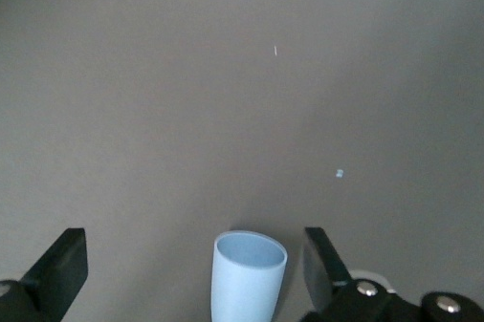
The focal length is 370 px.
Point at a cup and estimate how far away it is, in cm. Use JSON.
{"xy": [248, 280], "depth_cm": 37.8}
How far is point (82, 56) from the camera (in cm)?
44.5
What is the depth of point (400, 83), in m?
0.425
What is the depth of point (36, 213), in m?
0.451
